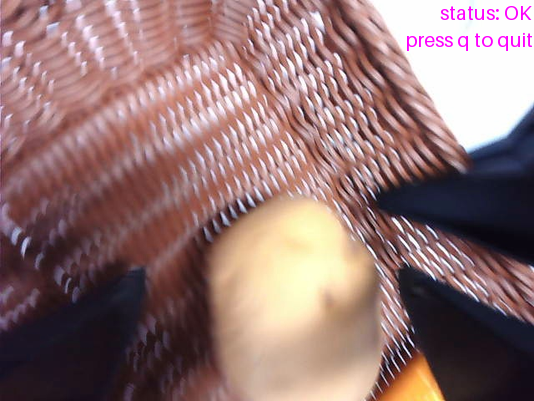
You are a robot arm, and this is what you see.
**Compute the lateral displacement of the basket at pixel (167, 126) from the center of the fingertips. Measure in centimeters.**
left by 4.3 cm

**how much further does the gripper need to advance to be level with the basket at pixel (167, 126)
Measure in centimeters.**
4.0 cm

